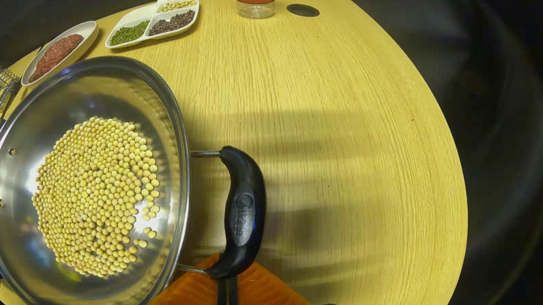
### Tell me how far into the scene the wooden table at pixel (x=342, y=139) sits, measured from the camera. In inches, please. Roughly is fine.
8 in

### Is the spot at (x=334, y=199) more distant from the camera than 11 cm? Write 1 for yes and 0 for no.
1

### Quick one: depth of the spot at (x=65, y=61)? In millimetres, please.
214 mm

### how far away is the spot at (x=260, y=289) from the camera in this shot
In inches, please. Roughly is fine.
3 in

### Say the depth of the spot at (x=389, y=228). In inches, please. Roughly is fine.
7 in

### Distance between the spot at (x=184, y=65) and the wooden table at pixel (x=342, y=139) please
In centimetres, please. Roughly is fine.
21 cm

